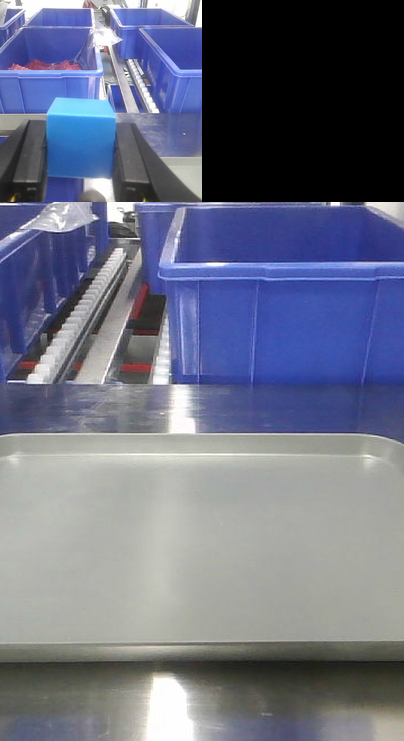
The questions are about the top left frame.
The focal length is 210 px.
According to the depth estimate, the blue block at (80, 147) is 0.104 metres from the camera.
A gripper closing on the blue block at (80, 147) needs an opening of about 0.034 metres.
